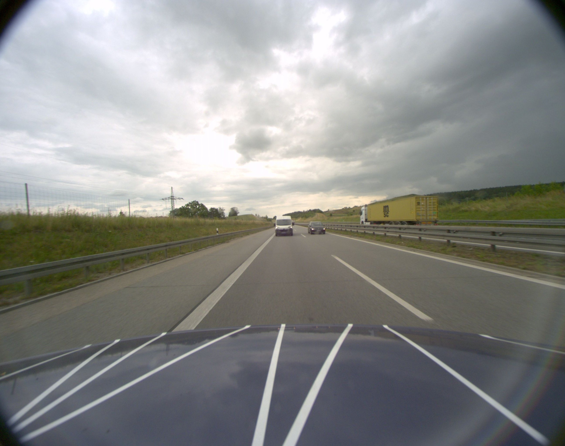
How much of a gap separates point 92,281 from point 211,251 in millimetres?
6810

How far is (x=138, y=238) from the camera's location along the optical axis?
1128 centimetres

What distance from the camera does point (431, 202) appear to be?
18.9 meters

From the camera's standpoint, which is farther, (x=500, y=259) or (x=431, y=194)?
(x=431, y=194)

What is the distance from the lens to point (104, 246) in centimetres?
872

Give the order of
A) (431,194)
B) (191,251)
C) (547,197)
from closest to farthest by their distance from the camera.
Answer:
(191,251)
(431,194)
(547,197)

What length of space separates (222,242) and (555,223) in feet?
93.2

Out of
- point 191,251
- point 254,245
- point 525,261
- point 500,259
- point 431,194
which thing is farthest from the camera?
point 431,194

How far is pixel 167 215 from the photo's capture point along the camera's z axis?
18.0 meters

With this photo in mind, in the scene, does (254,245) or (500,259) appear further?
(254,245)

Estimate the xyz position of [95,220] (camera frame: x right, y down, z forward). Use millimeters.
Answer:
(-9523, -256, 10023)

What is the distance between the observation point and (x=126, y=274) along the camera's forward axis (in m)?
7.28

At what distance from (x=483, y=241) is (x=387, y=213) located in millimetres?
20589

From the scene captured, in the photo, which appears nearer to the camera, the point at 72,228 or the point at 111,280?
the point at 111,280

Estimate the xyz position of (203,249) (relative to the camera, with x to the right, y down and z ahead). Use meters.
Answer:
(-5.67, 1.71, 14.03)

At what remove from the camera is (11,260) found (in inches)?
228

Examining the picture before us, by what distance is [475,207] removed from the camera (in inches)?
1066

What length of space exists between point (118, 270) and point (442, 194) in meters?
24.4

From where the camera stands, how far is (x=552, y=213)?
1871 cm

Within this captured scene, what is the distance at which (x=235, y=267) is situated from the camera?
302 inches

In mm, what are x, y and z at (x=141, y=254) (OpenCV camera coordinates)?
(-5883, 1222, 8202)

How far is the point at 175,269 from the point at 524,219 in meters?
31.8

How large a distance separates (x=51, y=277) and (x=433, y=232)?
15183 mm
